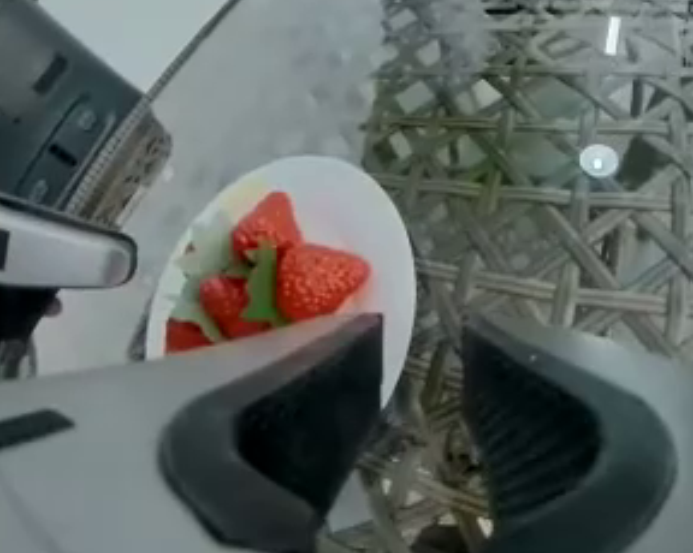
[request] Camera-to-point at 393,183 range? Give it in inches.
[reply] roughly 7.3 inches
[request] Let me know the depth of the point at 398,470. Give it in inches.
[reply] roughly 5.7 inches
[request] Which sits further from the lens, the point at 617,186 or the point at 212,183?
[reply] the point at 212,183
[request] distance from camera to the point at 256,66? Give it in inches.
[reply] roughly 11.9 inches
